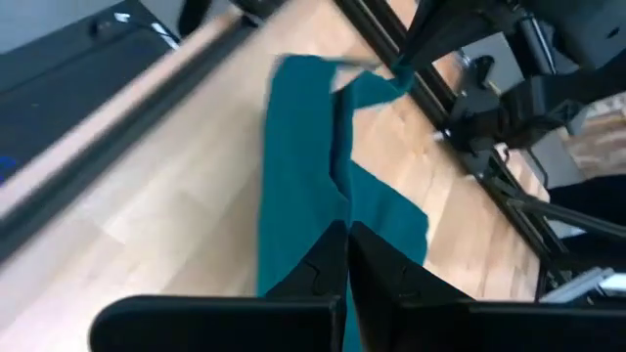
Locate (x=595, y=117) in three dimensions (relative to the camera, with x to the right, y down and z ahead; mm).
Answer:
(2464, -544, 2760)

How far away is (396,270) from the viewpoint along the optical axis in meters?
0.069

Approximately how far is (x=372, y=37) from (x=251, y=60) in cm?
20.9

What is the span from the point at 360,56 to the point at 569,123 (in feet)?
0.999

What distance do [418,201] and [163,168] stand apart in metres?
0.355

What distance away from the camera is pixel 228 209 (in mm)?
314

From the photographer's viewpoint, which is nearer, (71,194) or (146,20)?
(71,194)

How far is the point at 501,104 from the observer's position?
0.493 metres

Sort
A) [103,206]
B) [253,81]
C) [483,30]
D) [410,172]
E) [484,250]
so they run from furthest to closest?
1. [484,250]
2. [410,172]
3. [253,81]
4. [103,206]
5. [483,30]

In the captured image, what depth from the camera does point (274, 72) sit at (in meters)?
0.367

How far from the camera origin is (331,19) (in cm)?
44.2

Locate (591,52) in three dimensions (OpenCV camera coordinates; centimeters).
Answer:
(14.6, -6.7, 16.6)

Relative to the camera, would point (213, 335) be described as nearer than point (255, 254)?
Yes

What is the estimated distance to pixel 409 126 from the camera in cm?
50.0

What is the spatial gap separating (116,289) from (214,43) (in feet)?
0.822

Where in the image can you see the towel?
[304, 167]

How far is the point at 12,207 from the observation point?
0.219m

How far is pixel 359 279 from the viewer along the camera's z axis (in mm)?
84
